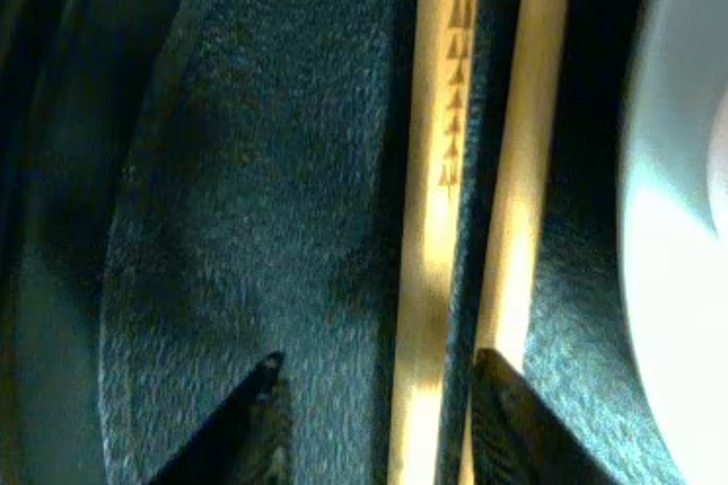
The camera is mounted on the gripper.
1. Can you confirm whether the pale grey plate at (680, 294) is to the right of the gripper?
yes
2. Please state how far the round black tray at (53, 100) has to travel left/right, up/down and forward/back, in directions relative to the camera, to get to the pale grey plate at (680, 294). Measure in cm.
right: 8.8 centimeters, down: 2.8 centimeters, forward: 1.4 centimeters
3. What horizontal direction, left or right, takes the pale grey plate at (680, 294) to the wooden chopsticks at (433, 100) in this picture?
left
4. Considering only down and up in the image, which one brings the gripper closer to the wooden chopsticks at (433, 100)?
up
